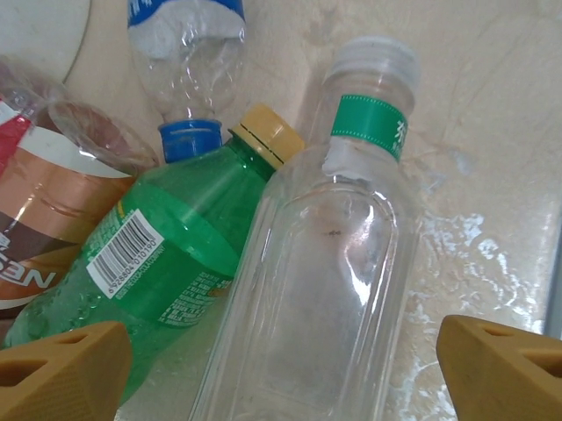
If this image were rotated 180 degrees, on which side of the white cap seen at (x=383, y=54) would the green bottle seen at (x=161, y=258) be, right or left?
right
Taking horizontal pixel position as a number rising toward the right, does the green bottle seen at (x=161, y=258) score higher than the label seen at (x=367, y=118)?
no
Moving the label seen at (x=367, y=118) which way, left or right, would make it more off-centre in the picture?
right
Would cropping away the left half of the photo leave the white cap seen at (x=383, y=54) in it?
yes
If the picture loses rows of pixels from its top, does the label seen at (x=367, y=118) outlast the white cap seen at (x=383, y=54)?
yes
